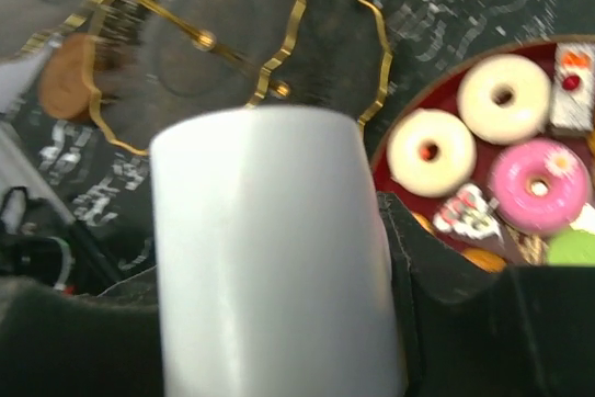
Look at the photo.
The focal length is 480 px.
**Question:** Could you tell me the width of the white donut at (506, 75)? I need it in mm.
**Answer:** 68

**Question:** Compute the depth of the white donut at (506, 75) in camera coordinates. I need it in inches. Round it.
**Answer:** 14

